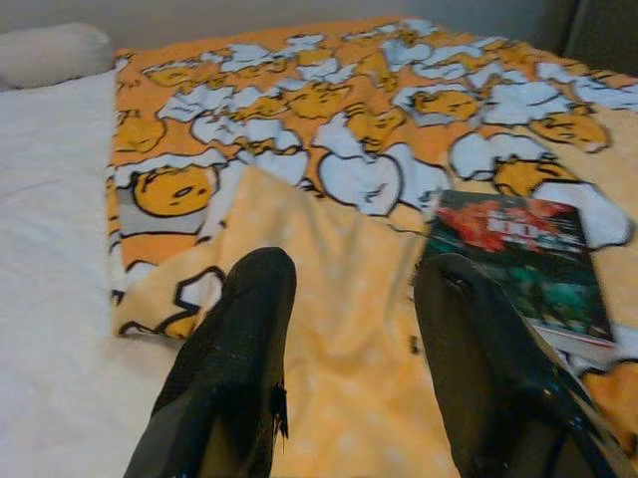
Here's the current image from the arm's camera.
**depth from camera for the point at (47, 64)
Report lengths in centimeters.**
90.7 cm

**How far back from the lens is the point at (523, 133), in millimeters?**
545 mm

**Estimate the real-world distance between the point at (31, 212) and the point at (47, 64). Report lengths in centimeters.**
59.5 cm

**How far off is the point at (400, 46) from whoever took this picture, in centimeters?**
91.3 cm

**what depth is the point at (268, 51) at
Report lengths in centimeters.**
97.5 cm

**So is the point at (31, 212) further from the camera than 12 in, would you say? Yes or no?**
yes

